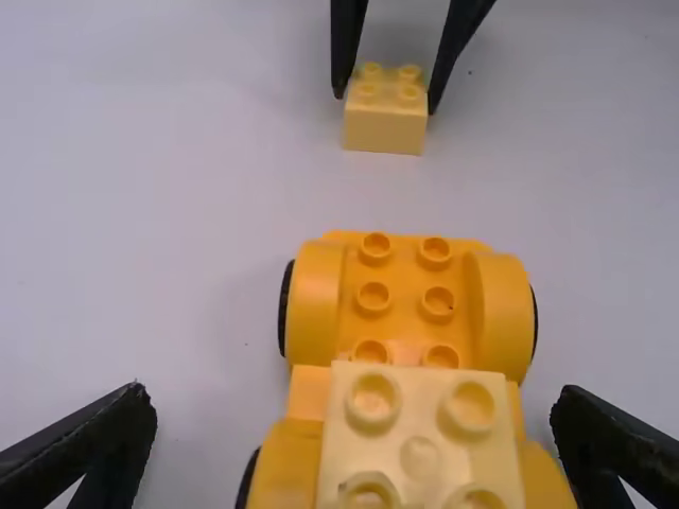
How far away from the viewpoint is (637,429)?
0.070 meters

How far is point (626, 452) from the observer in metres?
0.070

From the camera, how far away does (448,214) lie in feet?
0.499

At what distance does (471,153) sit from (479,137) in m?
0.012

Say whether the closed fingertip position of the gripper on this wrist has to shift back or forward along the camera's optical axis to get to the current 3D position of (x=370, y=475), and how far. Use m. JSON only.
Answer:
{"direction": "back", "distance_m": 0.033}

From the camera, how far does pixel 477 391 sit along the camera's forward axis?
0.235ft

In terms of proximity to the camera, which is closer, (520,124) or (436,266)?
(436,266)

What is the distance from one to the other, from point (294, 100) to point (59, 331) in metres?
0.135

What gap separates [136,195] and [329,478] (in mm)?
133

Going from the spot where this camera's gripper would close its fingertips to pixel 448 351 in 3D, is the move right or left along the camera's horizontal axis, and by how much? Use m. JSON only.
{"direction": "right", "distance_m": 0.022}

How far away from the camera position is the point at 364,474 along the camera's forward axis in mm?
62

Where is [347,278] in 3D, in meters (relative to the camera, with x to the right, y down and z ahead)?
(0.000, 0.005, 0.107)

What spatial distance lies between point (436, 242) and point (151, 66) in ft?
0.611

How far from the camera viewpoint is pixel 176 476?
98 mm

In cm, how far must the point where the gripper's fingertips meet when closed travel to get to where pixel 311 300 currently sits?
2.6

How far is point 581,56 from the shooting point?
0.747 ft

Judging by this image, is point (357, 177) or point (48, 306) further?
point (357, 177)

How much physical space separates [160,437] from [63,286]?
0.204ft

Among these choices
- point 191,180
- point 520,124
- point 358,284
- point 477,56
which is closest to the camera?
point 358,284

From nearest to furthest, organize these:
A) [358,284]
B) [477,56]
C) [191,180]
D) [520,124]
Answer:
[358,284] < [191,180] < [520,124] < [477,56]

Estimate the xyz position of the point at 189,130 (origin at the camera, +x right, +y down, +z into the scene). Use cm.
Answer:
(-6.9, -5.6, 18.0)

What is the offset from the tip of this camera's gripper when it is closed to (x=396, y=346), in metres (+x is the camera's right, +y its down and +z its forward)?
(0.011, -0.014, 0.001)

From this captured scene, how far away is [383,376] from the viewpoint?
2.81 inches

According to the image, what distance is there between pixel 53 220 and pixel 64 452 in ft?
0.360

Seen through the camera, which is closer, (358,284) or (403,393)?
(403,393)

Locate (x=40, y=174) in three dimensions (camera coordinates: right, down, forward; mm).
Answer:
(-121, -33, 161)

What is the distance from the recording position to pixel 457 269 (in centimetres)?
11.0
